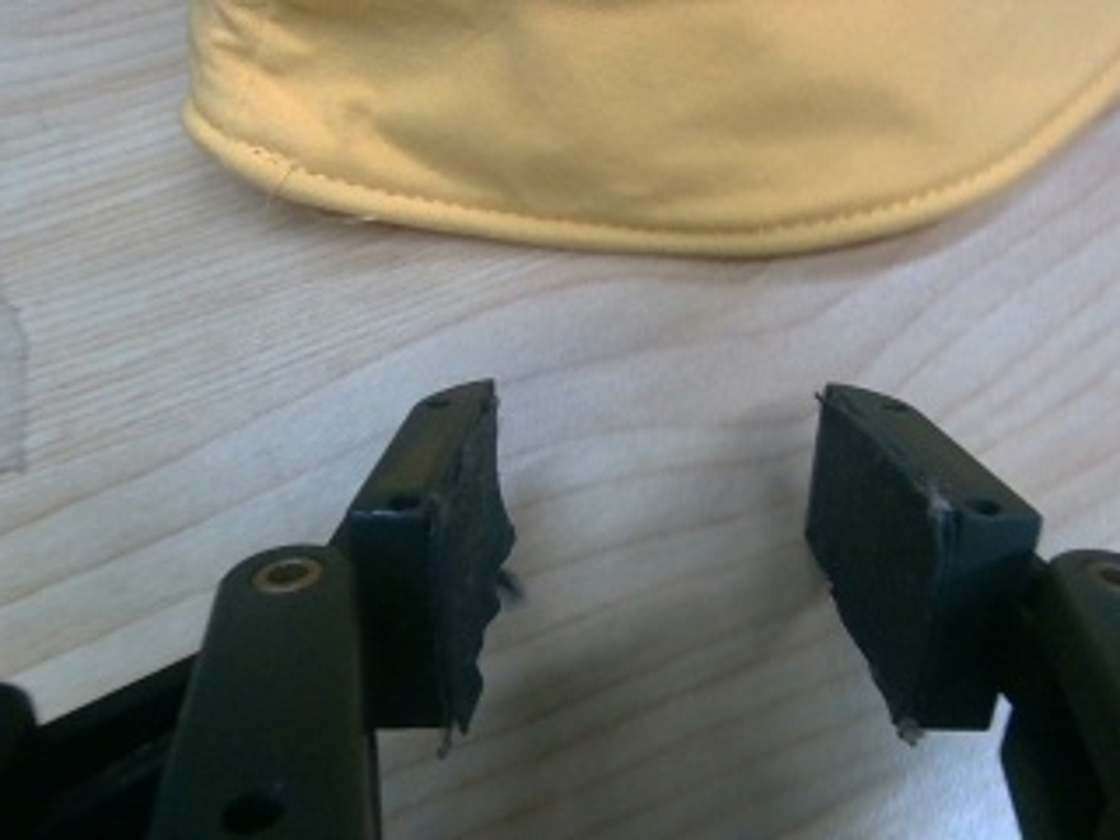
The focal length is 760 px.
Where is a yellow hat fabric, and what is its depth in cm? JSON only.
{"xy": [694, 127], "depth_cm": 10.9}
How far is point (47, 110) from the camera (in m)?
0.146
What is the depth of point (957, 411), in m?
0.114
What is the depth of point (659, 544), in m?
0.111
